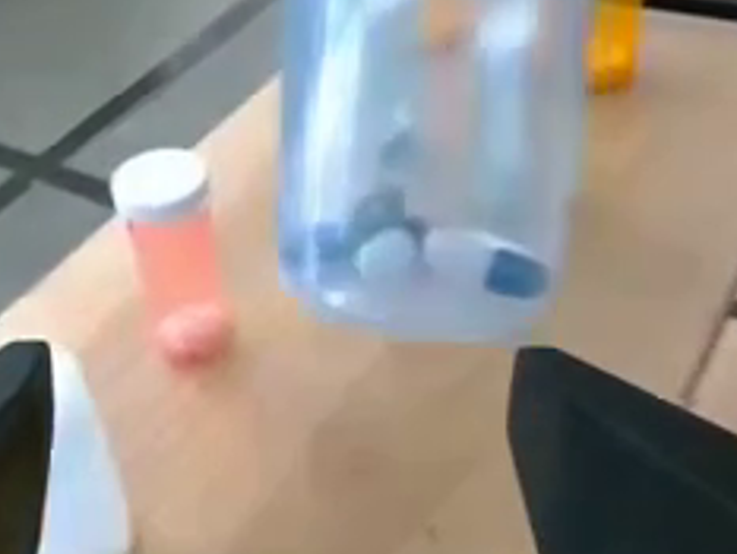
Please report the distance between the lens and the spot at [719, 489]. 8.0 cm.
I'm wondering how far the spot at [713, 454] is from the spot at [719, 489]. 0.7 cm.
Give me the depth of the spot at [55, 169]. 216.9 cm.
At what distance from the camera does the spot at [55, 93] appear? 243.6 cm.
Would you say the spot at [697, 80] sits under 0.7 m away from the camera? Yes.
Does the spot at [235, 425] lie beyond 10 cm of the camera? Yes.
